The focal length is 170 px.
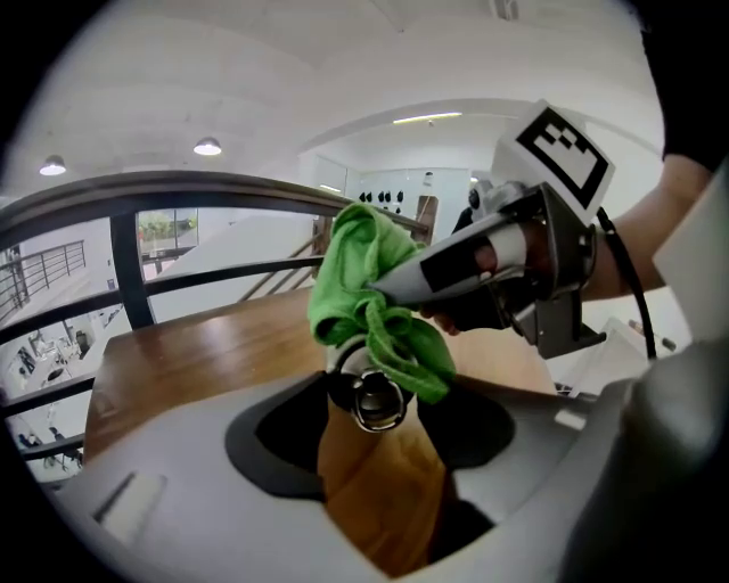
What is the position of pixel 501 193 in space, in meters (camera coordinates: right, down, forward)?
(0.084, -0.061, 0.083)

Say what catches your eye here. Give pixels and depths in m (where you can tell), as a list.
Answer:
- green cloth [368, 295]
- metal cap [377, 402]: 0.078 m
- brown drink container [382, 484]

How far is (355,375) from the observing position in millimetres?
84

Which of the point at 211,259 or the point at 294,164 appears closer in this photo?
the point at 211,259

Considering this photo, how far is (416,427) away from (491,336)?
288 mm

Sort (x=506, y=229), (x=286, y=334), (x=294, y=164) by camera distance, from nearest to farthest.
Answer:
1. (x=506, y=229)
2. (x=286, y=334)
3. (x=294, y=164)

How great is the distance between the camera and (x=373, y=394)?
0.08m

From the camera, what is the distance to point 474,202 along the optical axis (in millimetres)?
123

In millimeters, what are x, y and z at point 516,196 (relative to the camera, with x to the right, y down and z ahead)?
(79, -50, 67)

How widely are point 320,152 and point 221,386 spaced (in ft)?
12.20

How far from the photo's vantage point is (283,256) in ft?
6.43

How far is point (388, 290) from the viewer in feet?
0.34

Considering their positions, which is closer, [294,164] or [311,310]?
[311,310]

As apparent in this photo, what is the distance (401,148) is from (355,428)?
4.11 metres

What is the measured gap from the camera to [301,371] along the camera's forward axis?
196 millimetres

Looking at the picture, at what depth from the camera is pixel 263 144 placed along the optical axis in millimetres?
2477

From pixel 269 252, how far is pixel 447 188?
3.13 meters

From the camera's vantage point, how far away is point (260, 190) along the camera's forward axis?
351 millimetres
